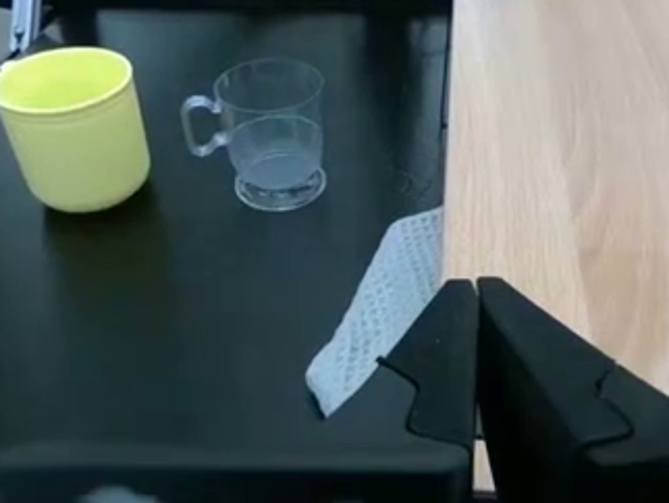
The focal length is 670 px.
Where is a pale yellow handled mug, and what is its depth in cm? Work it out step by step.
Position in the image: (73, 173)
Edges: (55, 51), (87, 210)
Size in the image = √((87 - 55)² + (210 - 51)²) = 162 px
Actual size ≈ 11.3 cm
Distance = focal length · actual size / size in the image = 670 · 11.3 / 162 = 46.7 cm
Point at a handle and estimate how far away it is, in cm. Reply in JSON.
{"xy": [198, 102], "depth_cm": 45.1}
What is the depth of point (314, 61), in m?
0.655
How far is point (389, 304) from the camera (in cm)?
39.1
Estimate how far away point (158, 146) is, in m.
0.537
